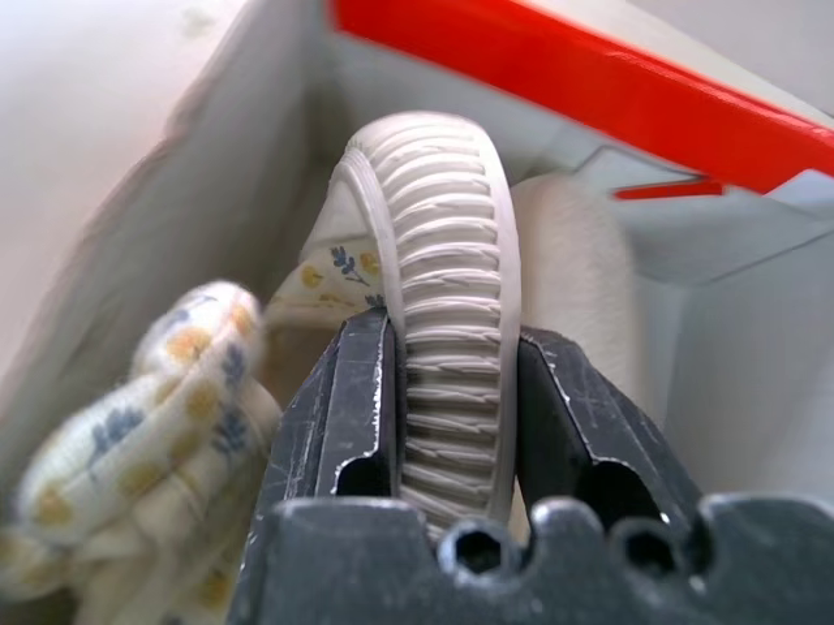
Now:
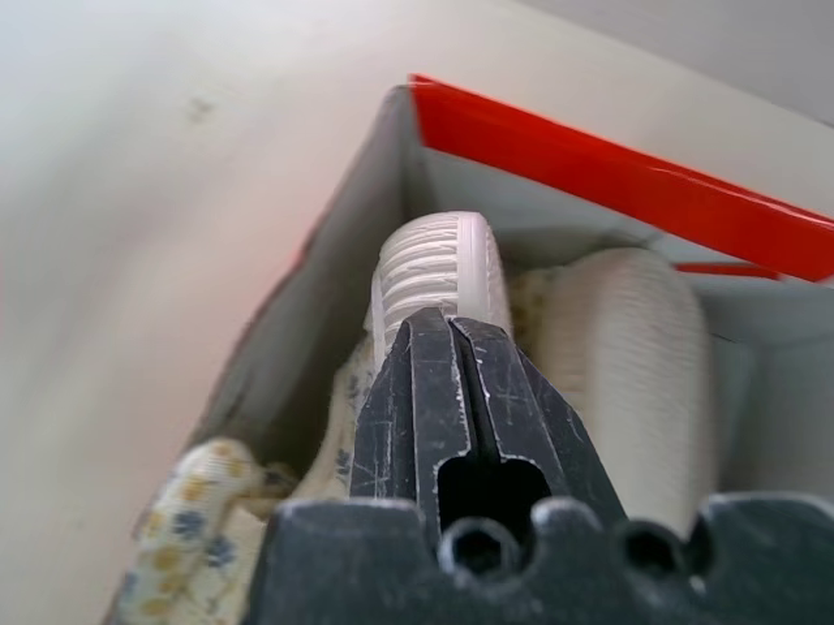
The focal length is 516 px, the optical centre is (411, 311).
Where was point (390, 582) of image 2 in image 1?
on the gripper
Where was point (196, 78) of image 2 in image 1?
out of view
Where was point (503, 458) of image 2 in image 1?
on the gripper
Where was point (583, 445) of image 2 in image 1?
on the gripper
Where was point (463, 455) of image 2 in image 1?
on the gripper
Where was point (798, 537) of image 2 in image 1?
on the gripper
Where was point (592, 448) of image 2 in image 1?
on the gripper
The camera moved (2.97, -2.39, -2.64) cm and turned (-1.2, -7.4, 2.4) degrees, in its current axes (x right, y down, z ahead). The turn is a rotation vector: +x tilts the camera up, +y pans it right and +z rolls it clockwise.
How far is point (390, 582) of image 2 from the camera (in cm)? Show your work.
In image 1: it moves with the camera, so can't triangulate
Depth by eye ≈ 4.5 cm
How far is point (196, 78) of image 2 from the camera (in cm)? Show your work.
In image 1: out of view, so can't triangulate
Depth by eye ≈ 21.1 cm
